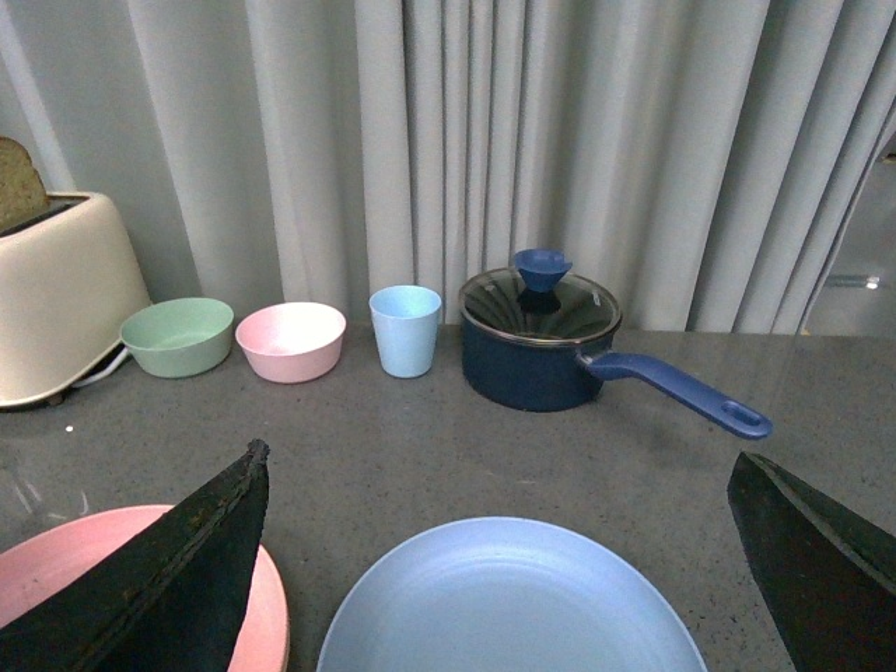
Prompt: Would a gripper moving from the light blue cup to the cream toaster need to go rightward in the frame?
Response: no

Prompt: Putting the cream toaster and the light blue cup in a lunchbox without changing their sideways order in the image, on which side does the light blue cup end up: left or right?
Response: right

